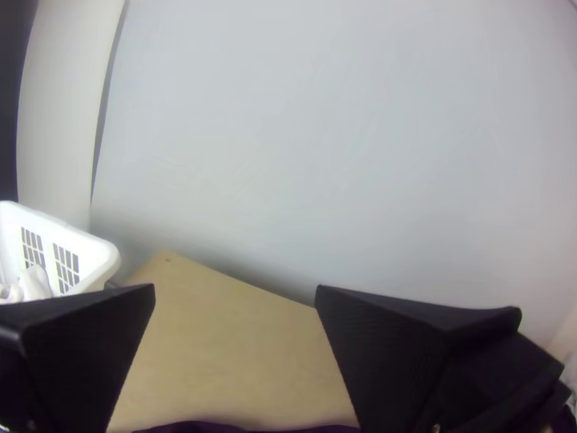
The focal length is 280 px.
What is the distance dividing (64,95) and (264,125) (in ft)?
2.295

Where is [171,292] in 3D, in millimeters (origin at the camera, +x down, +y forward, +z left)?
(115, 376, 173)

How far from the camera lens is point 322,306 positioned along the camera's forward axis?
0.354 ft

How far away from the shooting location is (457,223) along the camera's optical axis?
0.574 m

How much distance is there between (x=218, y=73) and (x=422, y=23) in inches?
19.49

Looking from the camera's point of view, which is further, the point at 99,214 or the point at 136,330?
the point at 99,214

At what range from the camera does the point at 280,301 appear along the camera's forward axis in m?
0.452

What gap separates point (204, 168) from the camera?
2.077ft

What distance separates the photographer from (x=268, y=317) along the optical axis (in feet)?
1.340

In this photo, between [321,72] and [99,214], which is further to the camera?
[99,214]

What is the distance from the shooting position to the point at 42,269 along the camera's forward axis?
380 millimetres

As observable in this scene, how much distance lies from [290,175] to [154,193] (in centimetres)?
36.9

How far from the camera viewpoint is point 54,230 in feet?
1.174

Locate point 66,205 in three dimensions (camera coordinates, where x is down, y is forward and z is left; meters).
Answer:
(-0.044, 0.750, 0.777)

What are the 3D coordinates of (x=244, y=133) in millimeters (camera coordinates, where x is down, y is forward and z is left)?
(-186, 593, 95)

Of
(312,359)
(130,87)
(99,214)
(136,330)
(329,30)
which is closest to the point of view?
(136,330)

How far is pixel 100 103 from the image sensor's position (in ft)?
2.024

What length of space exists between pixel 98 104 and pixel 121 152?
0.578ft

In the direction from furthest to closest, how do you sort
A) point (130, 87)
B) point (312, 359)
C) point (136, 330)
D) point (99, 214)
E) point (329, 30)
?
1. point (99, 214)
2. point (130, 87)
3. point (329, 30)
4. point (312, 359)
5. point (136, 330)

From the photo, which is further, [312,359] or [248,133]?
[248,133]

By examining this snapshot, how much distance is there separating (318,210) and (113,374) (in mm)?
573

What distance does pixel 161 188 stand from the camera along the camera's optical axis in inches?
26.28

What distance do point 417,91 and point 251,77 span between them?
367mm
